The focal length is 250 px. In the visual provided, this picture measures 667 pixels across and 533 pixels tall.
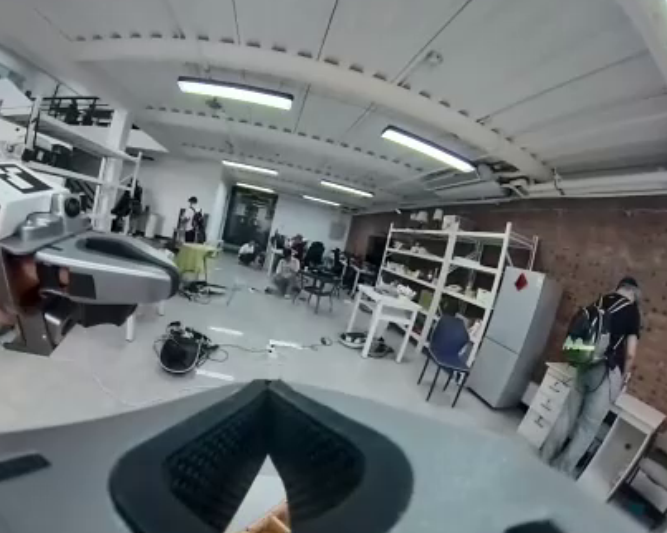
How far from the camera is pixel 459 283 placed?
4.110 meters

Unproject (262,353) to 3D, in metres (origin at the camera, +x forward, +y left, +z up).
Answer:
(2.493, 0.725, -0.937)

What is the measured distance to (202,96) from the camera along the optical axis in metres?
2.691

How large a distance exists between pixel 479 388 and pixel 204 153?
241.39 inches

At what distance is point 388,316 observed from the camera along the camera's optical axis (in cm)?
318.4

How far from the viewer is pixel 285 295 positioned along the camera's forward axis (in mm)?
5020

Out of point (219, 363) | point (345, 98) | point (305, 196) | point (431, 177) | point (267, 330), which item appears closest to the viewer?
point (219, 363)

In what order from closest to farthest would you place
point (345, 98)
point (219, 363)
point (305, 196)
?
1. point (219, 363)
2. point (345, 98)
3. point (305, 196)

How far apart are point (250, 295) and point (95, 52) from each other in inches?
167.73

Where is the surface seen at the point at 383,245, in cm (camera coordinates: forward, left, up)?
(570.4, -112.2, 45.9)

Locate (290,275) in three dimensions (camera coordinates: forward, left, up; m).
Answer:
(4.680, 0.806, -0.176)

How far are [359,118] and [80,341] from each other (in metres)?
3.937

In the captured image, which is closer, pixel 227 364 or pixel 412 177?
pixel 227 364

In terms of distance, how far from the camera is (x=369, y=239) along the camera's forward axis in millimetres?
5786

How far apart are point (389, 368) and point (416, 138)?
265.0 cm

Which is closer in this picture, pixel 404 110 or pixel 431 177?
pixel 404 110

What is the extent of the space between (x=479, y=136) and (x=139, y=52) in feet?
11.930

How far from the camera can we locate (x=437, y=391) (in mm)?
2747

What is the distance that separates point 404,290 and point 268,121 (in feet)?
10.424

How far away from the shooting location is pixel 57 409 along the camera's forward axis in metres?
0.775

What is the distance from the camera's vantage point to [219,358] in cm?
211.4

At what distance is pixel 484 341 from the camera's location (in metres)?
2.921
